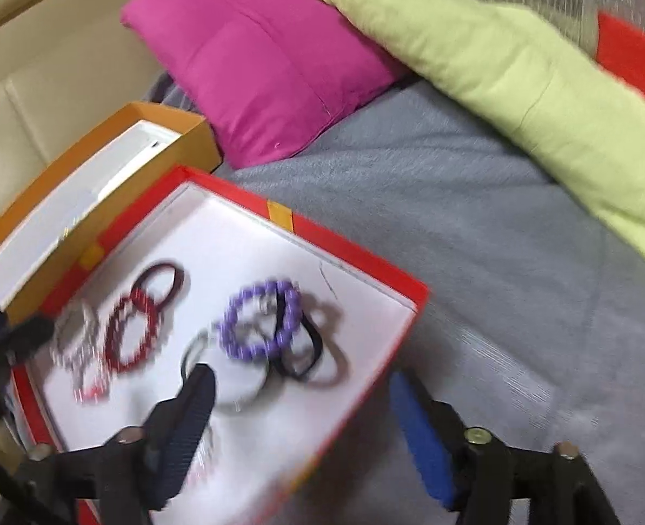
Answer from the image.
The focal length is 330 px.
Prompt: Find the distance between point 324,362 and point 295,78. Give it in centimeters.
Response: 29.1

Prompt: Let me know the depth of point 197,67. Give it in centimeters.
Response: 31.5

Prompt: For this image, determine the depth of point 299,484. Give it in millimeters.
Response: 156

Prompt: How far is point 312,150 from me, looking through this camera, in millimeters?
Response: 338

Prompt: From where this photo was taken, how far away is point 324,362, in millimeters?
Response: 197

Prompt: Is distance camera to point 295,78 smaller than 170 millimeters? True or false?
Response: false

